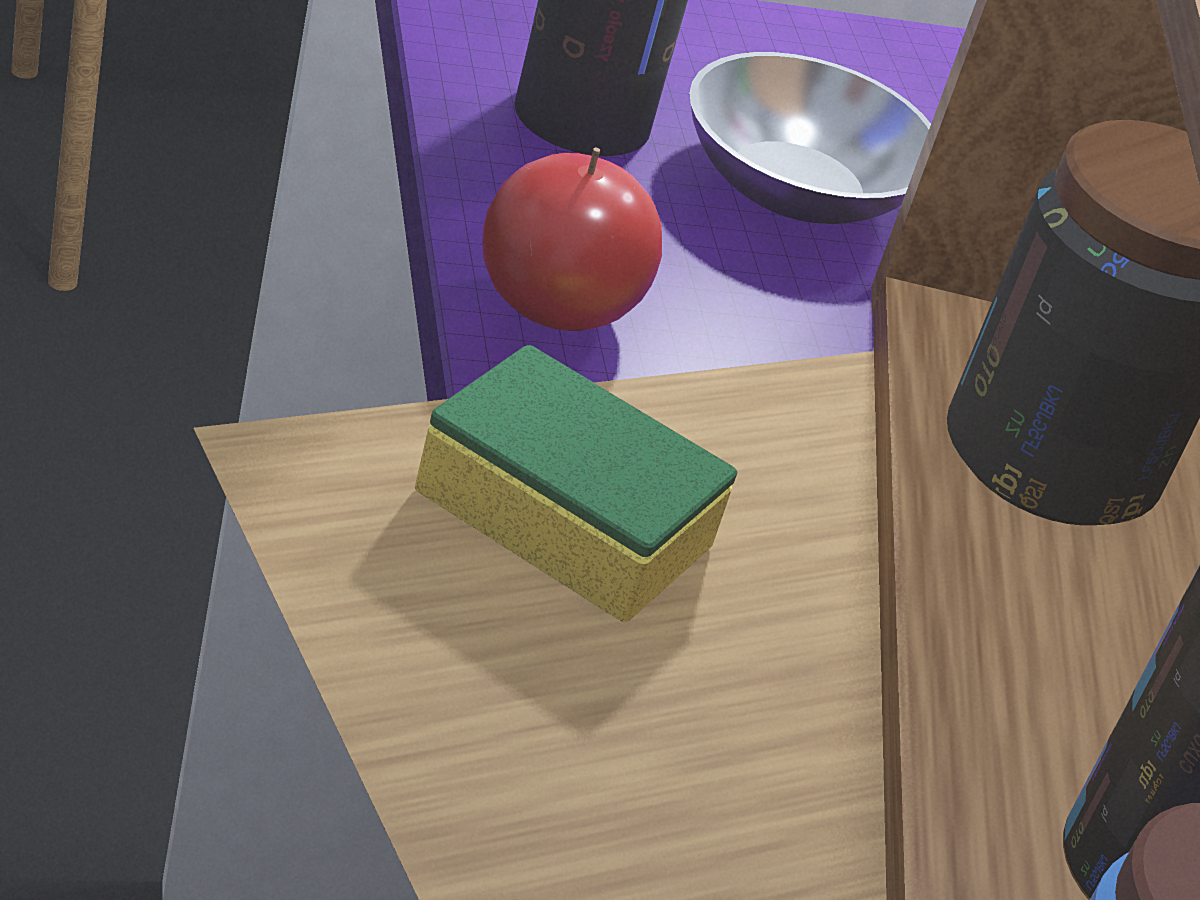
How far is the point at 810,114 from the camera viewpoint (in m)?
1.018

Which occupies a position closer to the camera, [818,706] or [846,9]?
[818,706]

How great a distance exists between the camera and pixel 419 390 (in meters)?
1.434

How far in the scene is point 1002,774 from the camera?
71.8cm

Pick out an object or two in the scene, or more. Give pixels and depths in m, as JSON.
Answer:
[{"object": "bowl", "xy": [807, 135], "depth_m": 1.016}]

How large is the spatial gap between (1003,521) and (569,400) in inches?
6.35

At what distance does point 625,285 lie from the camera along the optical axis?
2.773ft

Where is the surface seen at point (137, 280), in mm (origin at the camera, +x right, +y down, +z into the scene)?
(-455, -167, 2286)

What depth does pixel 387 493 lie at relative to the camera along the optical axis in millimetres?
781

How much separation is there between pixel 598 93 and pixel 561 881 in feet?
1.301

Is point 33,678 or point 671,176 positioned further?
point 33,678

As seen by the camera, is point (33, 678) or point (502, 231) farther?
point (33, 678)

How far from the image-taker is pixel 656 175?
0.976m

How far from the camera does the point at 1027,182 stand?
0.891 m

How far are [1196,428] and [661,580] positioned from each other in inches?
9.77

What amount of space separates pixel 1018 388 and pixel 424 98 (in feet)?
1.022

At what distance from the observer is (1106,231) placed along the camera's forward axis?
0.756 metres

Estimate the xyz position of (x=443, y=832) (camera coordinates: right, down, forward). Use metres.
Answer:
(-0.045, 0.111, 0.672)
